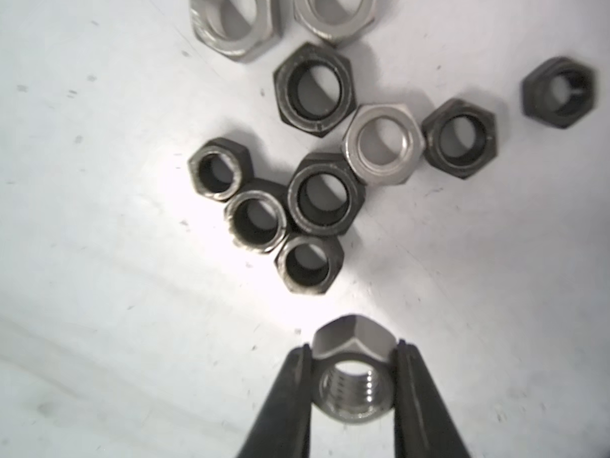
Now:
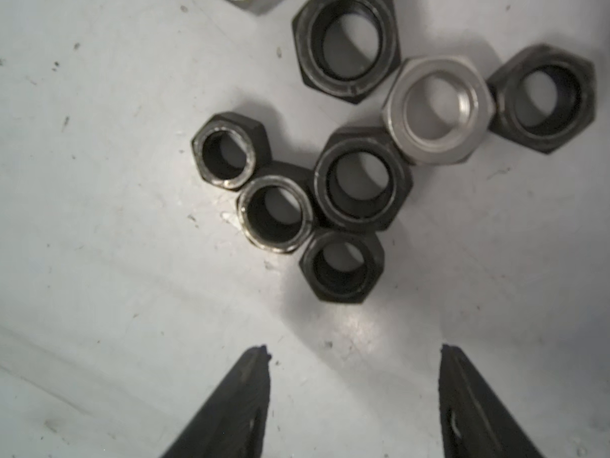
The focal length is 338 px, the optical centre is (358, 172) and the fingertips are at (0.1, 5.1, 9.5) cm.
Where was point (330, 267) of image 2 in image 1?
[299, 265]
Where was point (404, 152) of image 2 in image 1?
[358, 175]
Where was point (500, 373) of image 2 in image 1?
[437, 354]
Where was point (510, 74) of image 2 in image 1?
[436, 119]
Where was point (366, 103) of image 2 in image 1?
[330, 136]
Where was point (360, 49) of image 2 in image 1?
[327, 92]
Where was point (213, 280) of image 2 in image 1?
[200, 276]
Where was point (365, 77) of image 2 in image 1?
[328, 118]
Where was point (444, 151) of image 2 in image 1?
[388, 175]
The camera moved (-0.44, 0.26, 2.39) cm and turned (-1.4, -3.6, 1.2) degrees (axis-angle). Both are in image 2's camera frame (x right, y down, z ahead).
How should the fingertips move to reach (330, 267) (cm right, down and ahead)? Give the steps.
Match in image 1: (299, 265)
Lens distortion: small
With the camera's turn undone = (299, 265) rotated by (1.4, 3.6, -1.2) degrees = (323, 256)
Parallax in y = 256 − 267 = -11 px
Pixels from centre = 256 − 172 = 84 px
Depth = (focal length × move down − pixels from centre × move ahead) ÷ parallax = (338 × 0.26 − 84 × 2.39) ÷ (-11) = (87.88 − 200.76) ÷ (-11) = -112.88 ÷ (-11) = 10.3 cm
Right of the camera ≈ -0.9 cm
Down from the camera ≈ 2.7 cm
Offset = (right, down, depth) − fingertips = (-0.9, 2.7, 10.3) − (0.1, 5.1, 9.5) = (-1.0, -2.4, 0.8) cm
Would the fingertips close on that exact spot? no
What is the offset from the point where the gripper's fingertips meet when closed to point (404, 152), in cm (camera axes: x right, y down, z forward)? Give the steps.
Match in image 1: (358, 175)
Lens distortion: small
With the camera's turn undone = (358, 175) rotated by (1.4, 3.6, -1.2) degrees = (379, 167)
Parallax in x = 379 − 404 = -25 px
Pixels from centre = 379 − 358 = 21 px
Depth = (focal length × move right − pixels from centre × move ahead) ÷ parallax = (338 × (-0.44) − 21 × 2.39) ÷ (-25) = (-148.72 − 50.19) ÷ (-25) = -198.91 ÷ (-25) = 8.0 cm
Right of the camera = (x − centre x) × depth ÷ focal length = (404 − 358) × 8.0 ÷ 338 = 1.1 cm
Down from the camera = (y − centre y) × depth ÷ focal length = (152 − 172) × 8.0 ÷ 338 = -0.5 cm
Offset = (right, down, depth) − fingertips = (1.1, -0.5, 8.0) − (0.1, 5.1, 9.5) = (1.0, -5.6, -1.5) cm
Would the fingertips close on that exact spot? no
